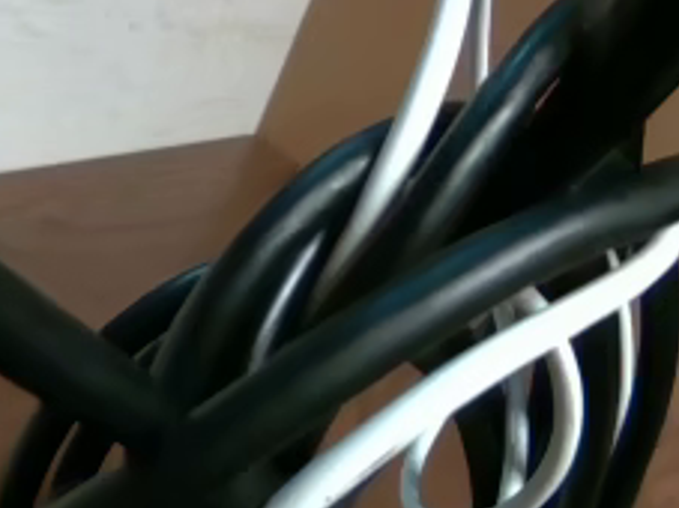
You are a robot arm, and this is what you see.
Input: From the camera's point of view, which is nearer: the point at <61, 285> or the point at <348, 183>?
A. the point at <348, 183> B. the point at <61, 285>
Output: A
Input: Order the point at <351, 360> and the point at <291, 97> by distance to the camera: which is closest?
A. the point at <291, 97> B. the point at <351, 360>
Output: B
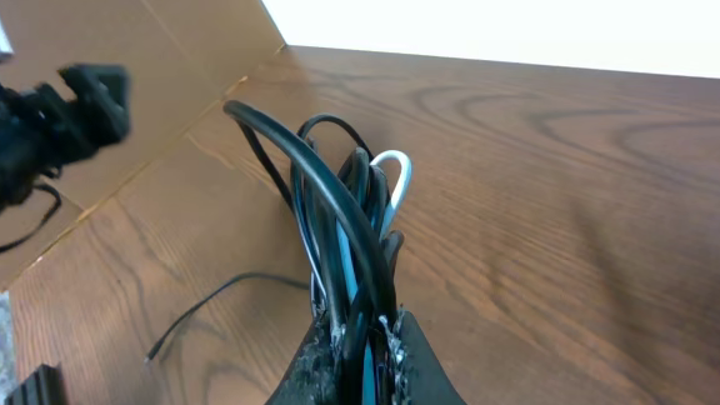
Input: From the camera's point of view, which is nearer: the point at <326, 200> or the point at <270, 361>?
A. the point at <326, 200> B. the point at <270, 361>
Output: A
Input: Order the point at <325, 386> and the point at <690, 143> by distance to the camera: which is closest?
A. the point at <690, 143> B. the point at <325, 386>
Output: B
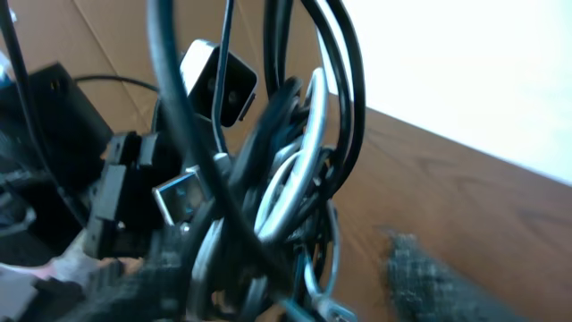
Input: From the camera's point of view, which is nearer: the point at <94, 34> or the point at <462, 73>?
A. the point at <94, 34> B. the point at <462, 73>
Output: B
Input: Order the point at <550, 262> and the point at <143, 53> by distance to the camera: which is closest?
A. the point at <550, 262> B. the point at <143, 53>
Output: A
